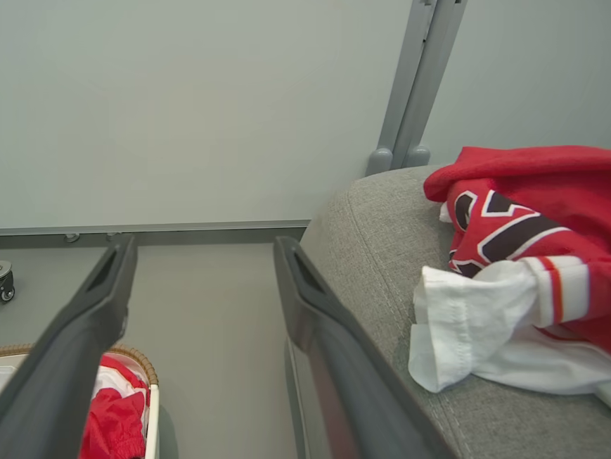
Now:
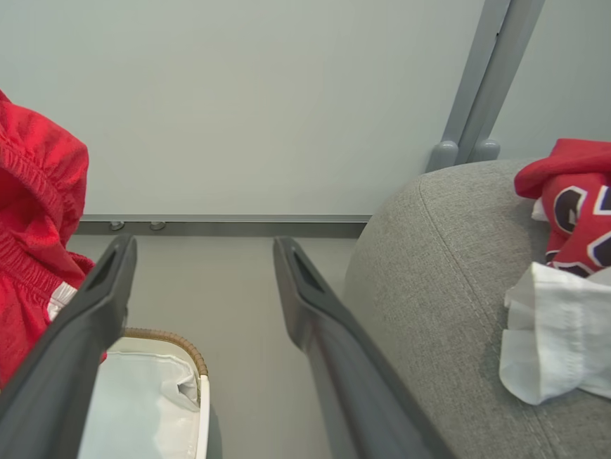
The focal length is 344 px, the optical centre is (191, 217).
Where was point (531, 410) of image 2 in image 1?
[435, 397]
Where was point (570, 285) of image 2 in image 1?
[454, 283]
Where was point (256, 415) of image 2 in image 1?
[212, 420]
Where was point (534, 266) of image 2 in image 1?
[424, 268]
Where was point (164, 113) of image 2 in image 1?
[114, 125]
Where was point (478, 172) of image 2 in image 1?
[398, 178]
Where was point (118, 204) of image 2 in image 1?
[72, 216]
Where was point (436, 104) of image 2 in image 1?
[369, 114]
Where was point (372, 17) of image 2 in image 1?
[307, 33]
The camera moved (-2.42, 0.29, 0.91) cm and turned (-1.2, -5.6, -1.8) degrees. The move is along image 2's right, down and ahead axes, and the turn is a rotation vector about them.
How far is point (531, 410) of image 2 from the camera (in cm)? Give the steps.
Match in image 1: (435, 397)
Lens distortion: too large to triangulate
Depth by eye ≈ 17.2 cm
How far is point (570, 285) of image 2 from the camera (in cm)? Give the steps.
Match in image 1: (454, 283)
Lens distortion: too large to triangulate
Depth by eye ≈ 14.7 cm
